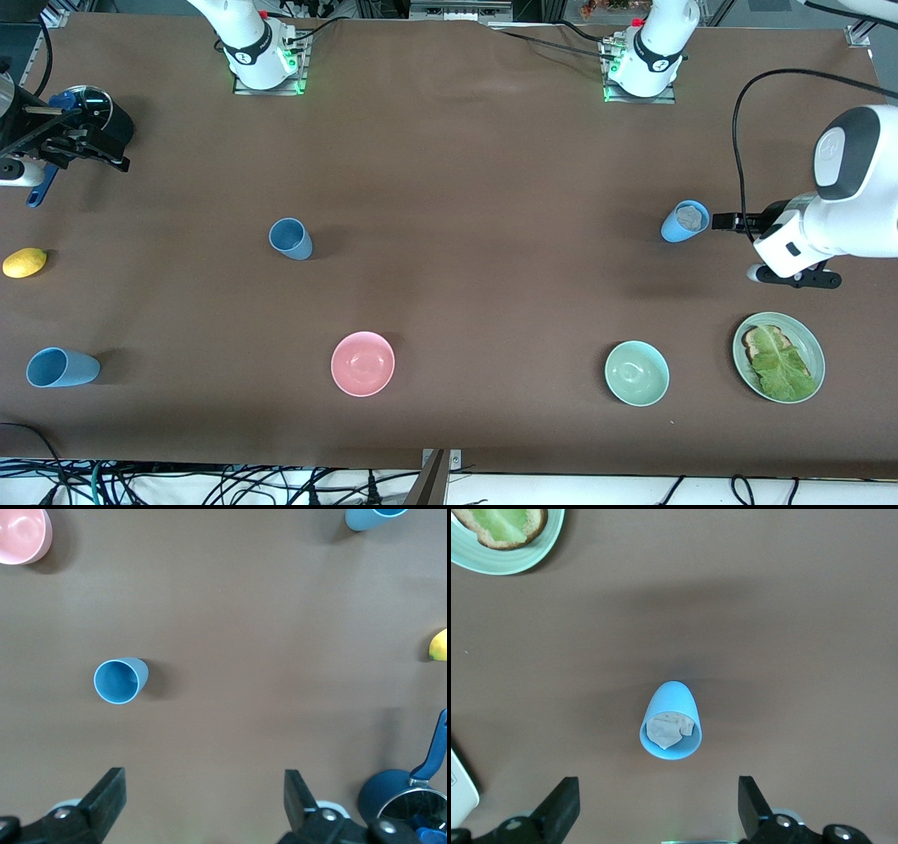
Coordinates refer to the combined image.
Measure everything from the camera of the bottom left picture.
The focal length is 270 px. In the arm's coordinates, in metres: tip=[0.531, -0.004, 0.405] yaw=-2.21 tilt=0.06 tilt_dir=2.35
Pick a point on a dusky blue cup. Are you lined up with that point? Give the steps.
Dusky blue cup: pixel (119, 680)
Going straight down, the gripper lands at: (219, 672)
Error right in the picture ≈ -0.197 m
Error up in the picture ≈ -0.008 m
Picture right, in the arm's axes = (cos(yaw), sin(yaw)) = (cos(-2.21), sin(-2.21)) = (-0.597, -0.803)
Picture up, in the arm's axes = (-sin(yaw), cos(yaw)) = (0.803, -0.597)
Move = error right × picture right + error up × picture up = -0.197 × (-0.597, -0.803) + (-0.008) × (0.803, -0.597) = (0.111, 0.163) m
New position = tip + move = (0.531, -0.004) + (0.111, 0.163) = (0.642, 0.159) m
Distance to move = √(0.111² + 0.163²) = 0.197 m
Lined up (within 0.02 m)? 0.197 ≥ 0.02, so no
